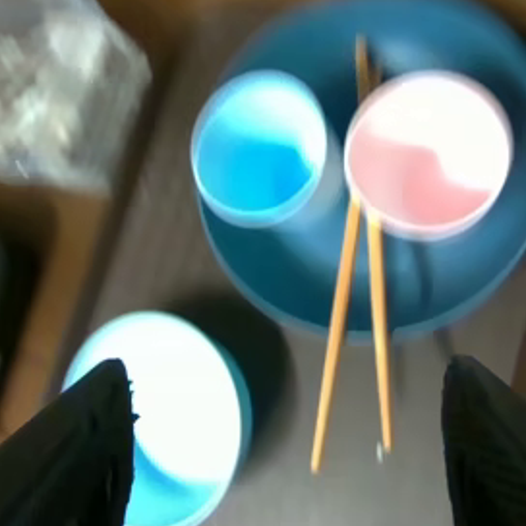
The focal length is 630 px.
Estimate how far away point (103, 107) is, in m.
0.43
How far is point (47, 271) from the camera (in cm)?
47.0
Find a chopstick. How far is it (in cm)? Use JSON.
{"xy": [376, 254], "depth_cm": 34.1}
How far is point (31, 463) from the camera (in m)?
0.06
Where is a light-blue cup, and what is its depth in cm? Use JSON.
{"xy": [267, 155], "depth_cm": 34.5}
